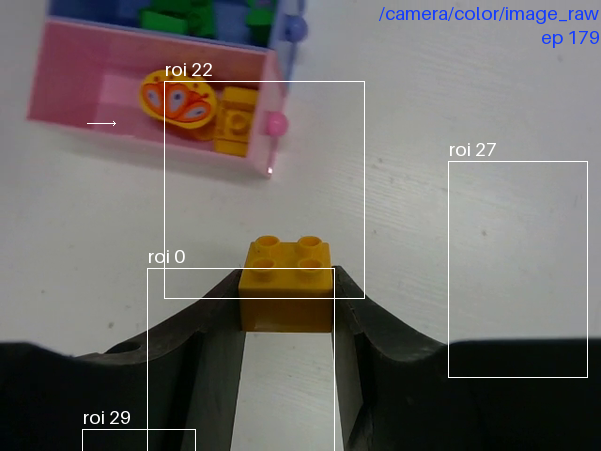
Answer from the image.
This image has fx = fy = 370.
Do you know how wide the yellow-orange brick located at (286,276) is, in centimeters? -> 3.2 cm
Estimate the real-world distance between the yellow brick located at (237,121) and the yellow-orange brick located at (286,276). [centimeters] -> 20.2 cm
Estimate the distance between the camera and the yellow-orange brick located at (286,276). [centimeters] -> 12.7 cm
